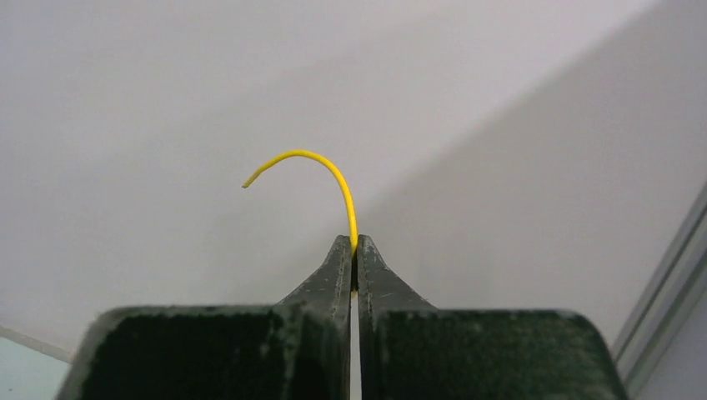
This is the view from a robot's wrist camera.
(1) What's the camera depth reading for the point at (463, 198)? Reply in plain English.
Solution: It's 43.5 cm away.
(2) How far away does the point at (88, 36) sit from the point where this was shot? Reply in plain English.
Solution: It's about 48.6 cm away.
(3) Guess how far the point at (690, 321) is from the lens. Reply in plain English.
Solution: Somewhere near 36.7 cm.
(4) Estimate how far from the lens the point at (228, 174) is. Reply in plain English.
Solution: 50.3 cm or so.
(5) In this image, which is closer: the point at (534, 22) or the point at (534, 287)? Reply in plain English.
Solution: The point at (534, 22), it seems.
(6) Estimate the true distance between the point at (534, 22) and the point at (463, 198). Reply in plain English.
Solution: 19.8 cm or so.
(7) Compute the depth of the point at (589, 239) in camera coordinates. Reply in plain English.
Solution: The point at (589, 239) sits about 41.5 cm away.
